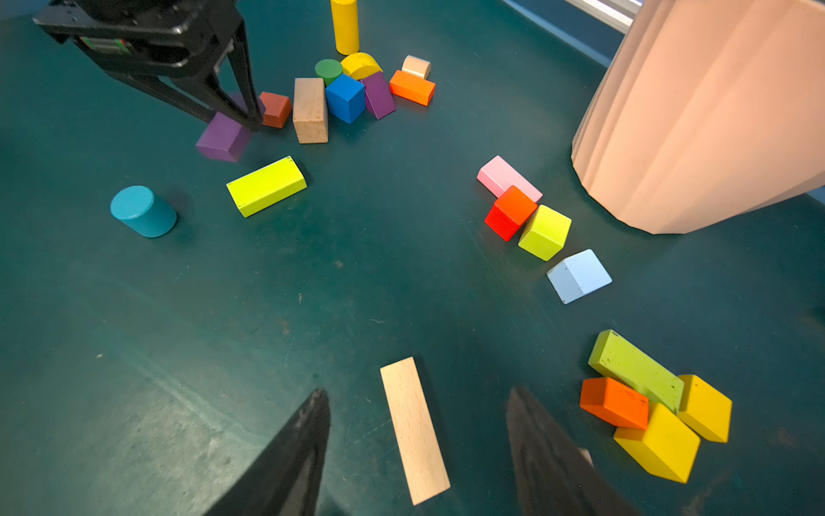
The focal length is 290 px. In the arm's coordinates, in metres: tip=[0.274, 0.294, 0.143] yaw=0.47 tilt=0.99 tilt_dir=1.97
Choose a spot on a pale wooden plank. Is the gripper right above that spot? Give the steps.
Pale wooden plank: at (413, 428)
Spot straight below the gripper: (396, 414)
Gap right in the image ~ 0.011 m
Gap up in the image ~ -0.008 m
Image right, in the arm's axes = (cos(yaw), sin(yaw)) = (cos(0.47), sin(0.47)) = (0.892, 0.453)
Image up, in the arm's axes = (-sin(yaw), cos(yaw)) = (-0.453, 0.892)
Move = gap right * image right + gap up * image up = 0.011 * (0.892, 0.453) + (-0.008) * (-0.453, 0.892) = (0.013, -0.002) m
Goal = tip + move = (0.274, 0.294) + (0.013, -0.002) = (0.287, 0.292) m
Length of the move = sqrt(0.013**2 + (-0.002)**2) = 0.013 m
Lined up (within 0.02 m)? 0.013 < 0.02, so yes
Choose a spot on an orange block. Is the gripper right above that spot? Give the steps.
Orange block: at (411, 87)
Spot straight below the gripper: (396, 414)
Gap right in the image ~ 0.006 m
Gap up in the image ~ 0.318 m
Image right, in the arm's axes = (cos(yaw), sin(yaw)) = (cos(0.47), sin(0.47)) = (0.892, 0.453)
Image up, in the arm's axes = (-sin(yaw), cos(yaw)) = (-0.453, 0.892)
Move = gap right * image right + gap up * image up = 0.006 * (0.892, 0.453) + 0.318 * (-0.453, 0.892) = (-0.139, 0.286) m
Goal = tip + move = (0.274, 0.294) + (-0.139, 0.286) = (0.135, 0.580) m
Length of the move = sqrt((-0.139)**2 + 0.286**2) = 0.318 m
Lined up (within 0.02 m)? 0.318 >= 0.02, so no
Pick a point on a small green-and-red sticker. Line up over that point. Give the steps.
Small green-and-red sticker: at (104, 44)
Spot straight below the gripper: (396, 414)
Gap right in the image ~ -0.182 m
Gap up in the image ~ 0.171 m
Image right, in the arm's axes = (cos(yaw), sin(yaw)) = (cos(0.47), sin(0.47)) = (0.892, 0.453)
Image up, in the arm's axes = (-sin(yaw), cos(yaw)) = (-0.453, 0.892)
Move = gap right * image right + gap up * image up = -0.182 * (0.892, 0.453) + 0.171 * (-0.453, 0.892) = (-0.240, 0.070) m
Goal = tip + move = (0.274, 0.294) + (-0.240, 0.070) = (0.034, 0.364) m
Length of the move = sqrt((-0.240)**2 + 0.070**2) = 0.250 m
Lined up to begin with (within 0.02 m)? 0.250 >= 0.02, so no
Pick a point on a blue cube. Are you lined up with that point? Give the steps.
Blue cube: at (346, 97)
Spot straight below the gripper: (396, 414)
Gap right in the image ~ -0.063 m
Gap up in the image ~ 0.270 m
Image right, in the arm's axes = (cos(yaw), sin(yaw)) = (cos(0.47), sin(0.47)) = (0.892, 0.453)
Image up, in the arm's axes = (-sin(yaw), cos(yaw)) = (-0.453, 0.892)
Move = gap right * image right + gap up * image up = -0.063 * (0.892, 0.453) + 0.270 * (-0.453, 0.892) = (-0.179, 0.212) m
Goal = tip + move = (0.274, 0.294) + (-0.179, 0.212) = (0.095, 0.506) m
Length of the move = sqrt((-0.179)**2 + 0.212**2) = 0.277 m
Lined up (within 0.02 m)? 0.277 >= 0.02, so no
